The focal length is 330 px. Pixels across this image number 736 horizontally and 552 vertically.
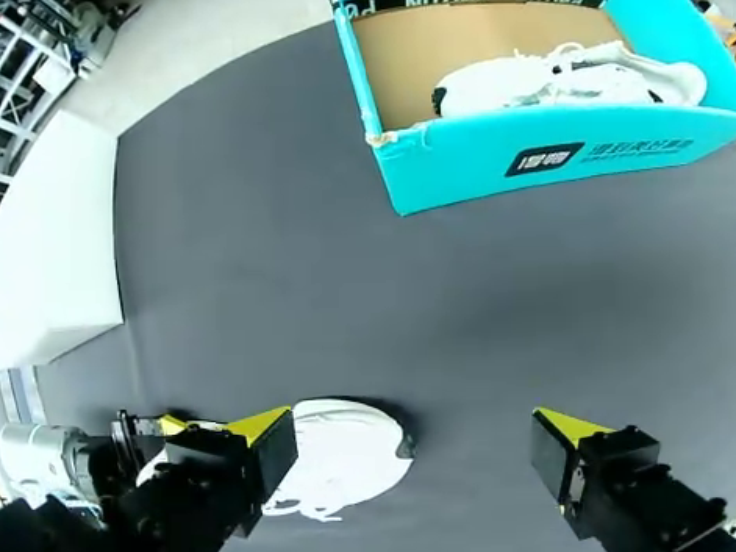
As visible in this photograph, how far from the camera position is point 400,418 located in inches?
11.60

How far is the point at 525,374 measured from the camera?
27.8cm

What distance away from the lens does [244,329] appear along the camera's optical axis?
327 mm

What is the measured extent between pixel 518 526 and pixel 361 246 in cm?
35.6

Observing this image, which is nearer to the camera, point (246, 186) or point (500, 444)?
point (500, 444)

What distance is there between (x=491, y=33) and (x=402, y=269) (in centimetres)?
31.8

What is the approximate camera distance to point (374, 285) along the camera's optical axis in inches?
12.13

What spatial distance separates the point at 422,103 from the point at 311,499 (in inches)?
15.76

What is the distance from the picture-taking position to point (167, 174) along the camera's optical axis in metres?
0.36

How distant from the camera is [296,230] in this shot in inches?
12.79

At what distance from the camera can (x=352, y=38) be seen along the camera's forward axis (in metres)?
0.17

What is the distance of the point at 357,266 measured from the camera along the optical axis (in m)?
0.31

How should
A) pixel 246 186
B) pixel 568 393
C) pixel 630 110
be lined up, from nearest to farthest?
pixel 630 110, pixel 568 393, pixel 246 186

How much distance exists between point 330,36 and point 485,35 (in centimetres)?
19.4

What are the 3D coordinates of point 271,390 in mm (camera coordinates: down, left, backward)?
(116, 104, -318)

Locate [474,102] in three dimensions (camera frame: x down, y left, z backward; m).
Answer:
(-0.152, -0.086, -0.245)

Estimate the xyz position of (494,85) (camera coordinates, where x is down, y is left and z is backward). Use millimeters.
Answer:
(-168, -103, -235)

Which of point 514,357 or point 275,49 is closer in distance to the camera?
point 514,357

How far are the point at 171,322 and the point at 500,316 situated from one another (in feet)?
1.21

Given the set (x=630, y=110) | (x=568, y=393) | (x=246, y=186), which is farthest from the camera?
(x=246, y=186)

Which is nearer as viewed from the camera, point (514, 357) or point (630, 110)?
point (630, 110)

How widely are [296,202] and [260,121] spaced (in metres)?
0.12

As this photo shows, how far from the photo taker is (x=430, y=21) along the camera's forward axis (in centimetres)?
31.6
